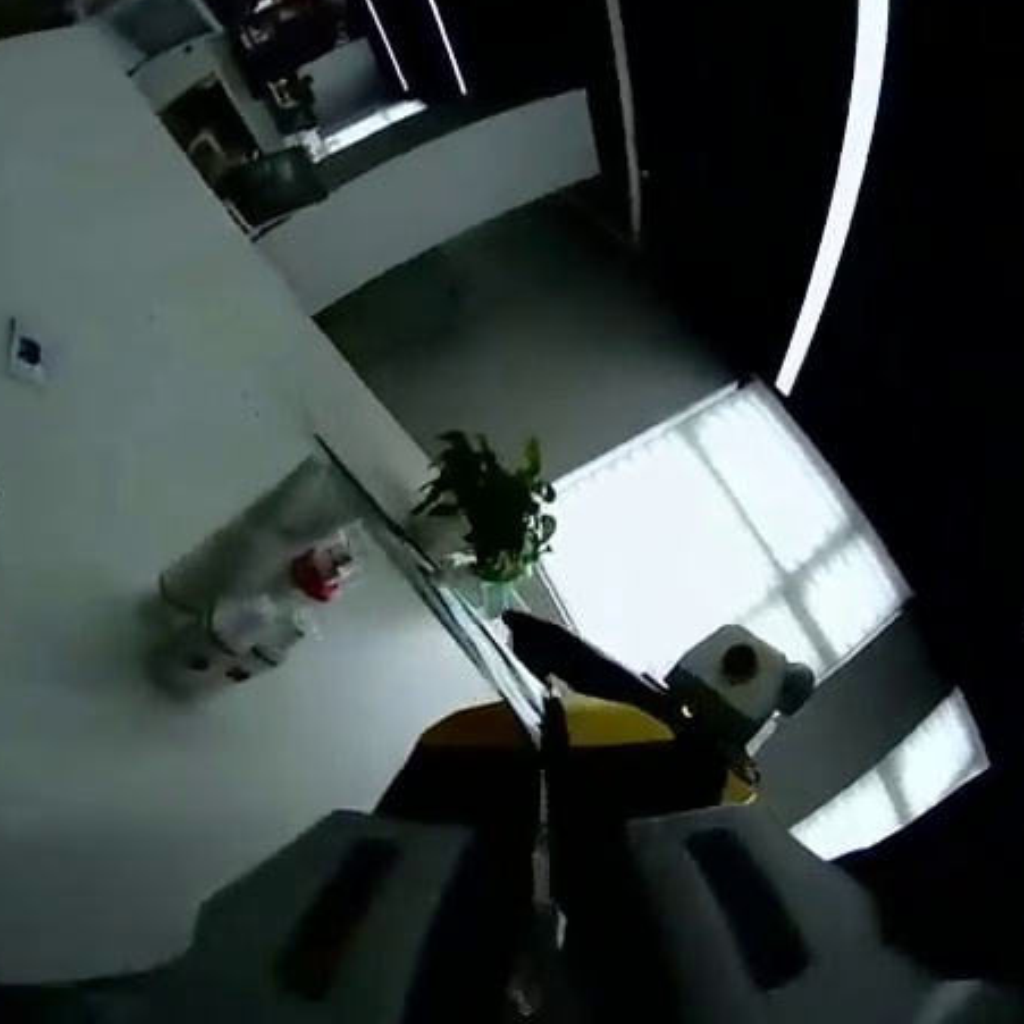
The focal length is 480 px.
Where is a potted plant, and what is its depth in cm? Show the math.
Location: (500, 500)
Edges: (479, 576), (491, 450)
Apparent size = sqrt((491 - 479)^2 + (576 - 450)^2) = 127 px
True size: about 31.8 cm
Distance = focal length * true size / apparent size = 480 * 31.8 / 127 = 120.2 cm
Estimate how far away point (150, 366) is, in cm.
38.2
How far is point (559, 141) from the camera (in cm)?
257.6
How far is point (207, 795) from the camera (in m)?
0.213
